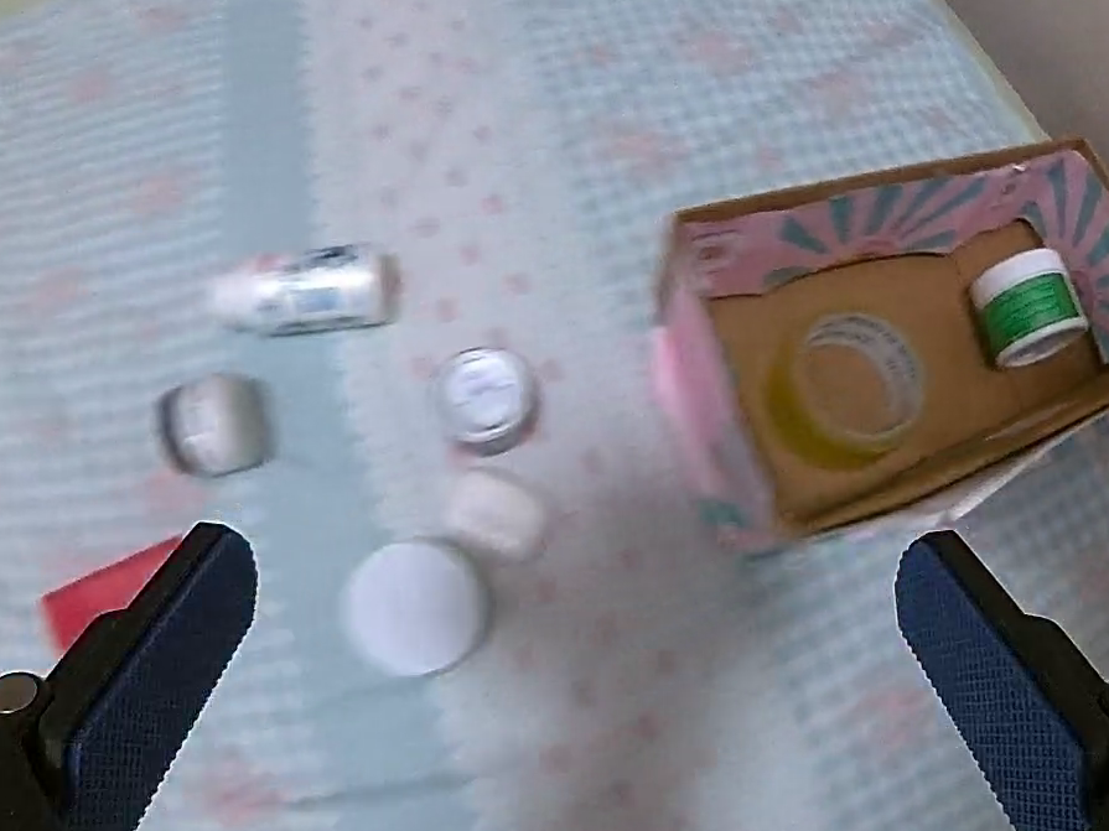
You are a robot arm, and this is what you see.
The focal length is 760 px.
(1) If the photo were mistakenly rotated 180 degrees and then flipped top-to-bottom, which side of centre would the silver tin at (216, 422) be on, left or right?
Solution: right
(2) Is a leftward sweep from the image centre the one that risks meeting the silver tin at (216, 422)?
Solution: yes
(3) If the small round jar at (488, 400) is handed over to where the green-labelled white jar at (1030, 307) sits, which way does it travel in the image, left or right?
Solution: right
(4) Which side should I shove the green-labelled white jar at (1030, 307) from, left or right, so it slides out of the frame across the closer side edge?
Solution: left
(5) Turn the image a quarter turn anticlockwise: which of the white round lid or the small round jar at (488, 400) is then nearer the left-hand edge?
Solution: the small round jar
